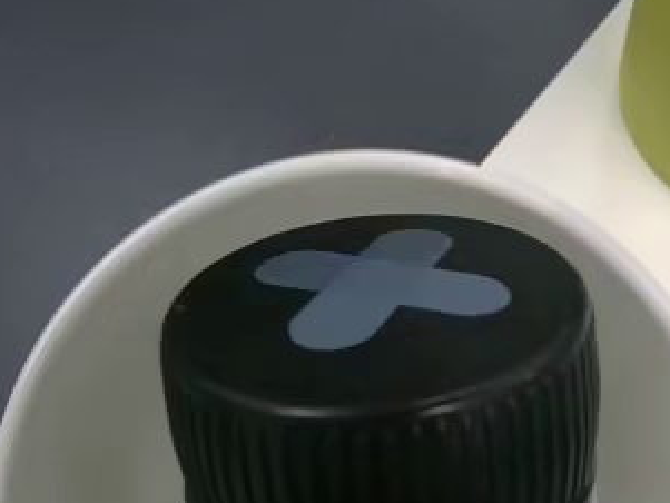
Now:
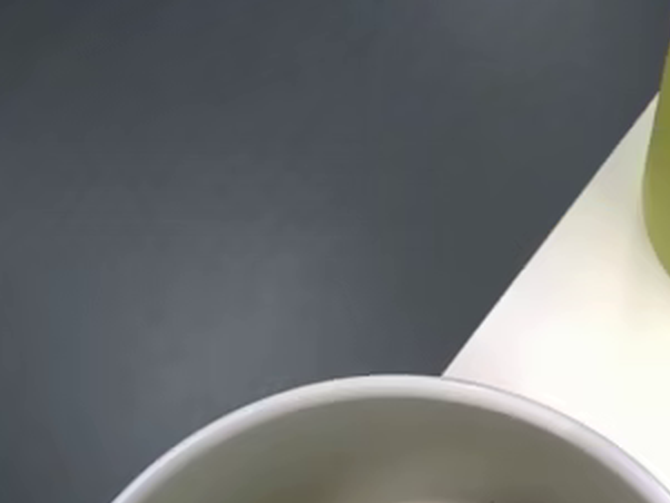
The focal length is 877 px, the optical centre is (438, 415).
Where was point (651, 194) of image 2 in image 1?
[629, 72]
